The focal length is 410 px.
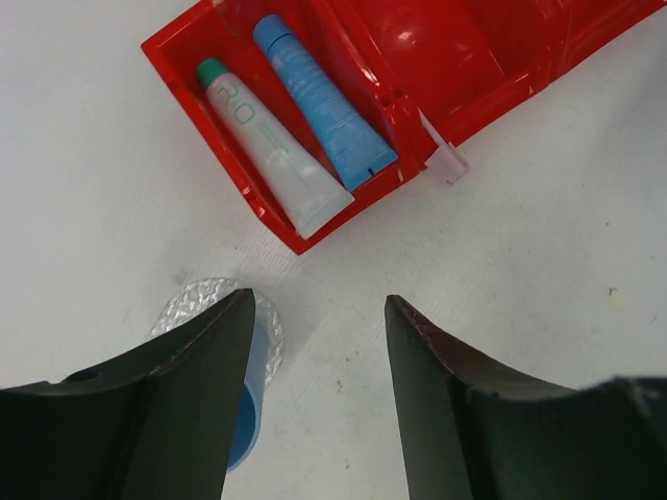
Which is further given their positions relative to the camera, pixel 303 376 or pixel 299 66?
pixel 303 376

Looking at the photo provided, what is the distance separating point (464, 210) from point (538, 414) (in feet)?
1.10

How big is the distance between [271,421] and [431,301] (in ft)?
0.61

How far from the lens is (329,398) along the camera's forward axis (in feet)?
1.25

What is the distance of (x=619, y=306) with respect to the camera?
37.3 cm

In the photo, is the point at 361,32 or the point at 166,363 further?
the point at 361,32

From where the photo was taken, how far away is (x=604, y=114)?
0.35 meters

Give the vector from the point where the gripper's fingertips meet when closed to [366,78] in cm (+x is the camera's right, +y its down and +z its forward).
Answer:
(2.8, -13.5, 12.3)

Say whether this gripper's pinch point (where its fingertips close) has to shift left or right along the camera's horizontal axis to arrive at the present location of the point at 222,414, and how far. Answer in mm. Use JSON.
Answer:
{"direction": "left", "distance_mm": 24}

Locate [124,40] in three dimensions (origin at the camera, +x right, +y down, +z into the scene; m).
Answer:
(-0.174, -0.180, 0.340)

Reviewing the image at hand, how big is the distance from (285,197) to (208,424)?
23.1 cm

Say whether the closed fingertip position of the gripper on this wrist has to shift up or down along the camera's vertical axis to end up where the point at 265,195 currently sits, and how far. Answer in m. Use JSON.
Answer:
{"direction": "up", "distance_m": 0.060}

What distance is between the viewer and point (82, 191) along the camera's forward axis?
1.167 ft

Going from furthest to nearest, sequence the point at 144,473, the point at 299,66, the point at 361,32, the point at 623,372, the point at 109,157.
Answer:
the point at 623,372 > the point at 109,157 > the point at 299,66 > the point at 361,32 > the point at 144,473

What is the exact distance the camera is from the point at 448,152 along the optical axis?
0.30 m

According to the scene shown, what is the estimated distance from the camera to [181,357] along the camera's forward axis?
8.5 cm

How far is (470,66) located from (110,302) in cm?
37.7

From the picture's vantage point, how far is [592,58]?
13.58 inches

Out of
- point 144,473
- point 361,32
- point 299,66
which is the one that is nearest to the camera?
point 144,473

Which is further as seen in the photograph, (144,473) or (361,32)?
(361,32)

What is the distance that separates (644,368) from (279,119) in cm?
40.6

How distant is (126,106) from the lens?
347 mm

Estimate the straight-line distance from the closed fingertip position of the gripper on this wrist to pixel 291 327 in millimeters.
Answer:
231

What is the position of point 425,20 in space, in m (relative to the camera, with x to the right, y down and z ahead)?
(0.079, -0.196, 0.339)

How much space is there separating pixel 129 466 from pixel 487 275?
0.35m

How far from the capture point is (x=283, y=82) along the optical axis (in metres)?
0.32

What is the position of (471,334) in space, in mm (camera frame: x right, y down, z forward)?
(129, 74, 375)
